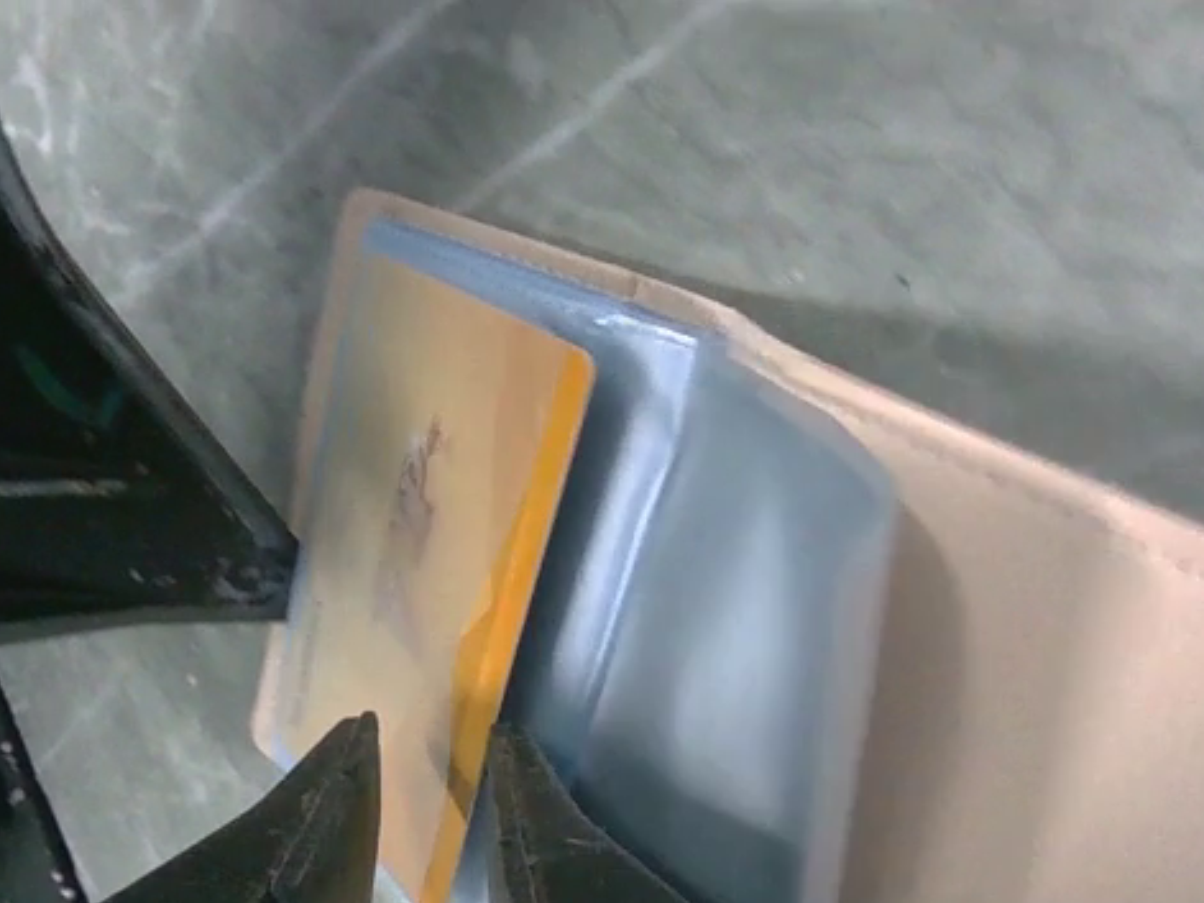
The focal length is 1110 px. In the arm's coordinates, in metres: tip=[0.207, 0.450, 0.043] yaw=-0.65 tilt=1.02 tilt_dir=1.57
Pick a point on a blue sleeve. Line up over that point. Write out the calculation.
Blue sleeve: pixel (722, 638)
Where the gripper would land: (550, 716)
Gap right in the picture ≈ 0.036 m
Gap up in the picture ≈ 0.017 m
Picture right, in the arm's axes = (cos(yaw), sin(yaw)) = (cos(-0.65), sin(-0.65)) = (0.796, -0.605)
Picture up, in the arm's axes = (-sin(yaw), cos(yaw)) = (0.605, 0.796)
Move = gap right × picture right + gap up × picture up = 0.036 × (0.796, -0.605) + 0.017 × (0.605, 0.796) = (0.039, -0.008) m
Target = tip + move = (0.207, 0.450) + (0.039, -0.008) = (0.246, 0.442) m
Distance to move = √(0.039² + (-0.008)²) = 0.040 m
Lined up before moving (within 0.02 m)? 0.040 ≥ 0.02, so no
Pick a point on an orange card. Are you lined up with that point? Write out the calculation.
Orange card: pixel (440, 510)
Where the gripper would land: (550, 716)
Gap right in the picture ≈ -0.011 m
Gap up in the picture ≈ 0.032 m
Picture right, in the arm's axes = (cos(yaw), sin(yaw)) = (cos(-0.65), sin(-0.65)) = (0.796, -0.605)
Picture up, in the arm's axes = (-sin(yaw), cos(yaw)) = (0.605, 0.796)
Move = gap right × picture right + gap up × picture up = -0.011 × (0.796, -0.605) + 0.032 × (0.605, 0.796) = (0.011, 0.032) m
Target = tip + move = (0.207, 0.450) + (0.011, 0.032) = (0.218, 0.482) m
Distance to move = √(0.011² + 0.032²) = 0.034 m
Lined up (within 0.02 m)? 0.034 ≥ 0.02, so no
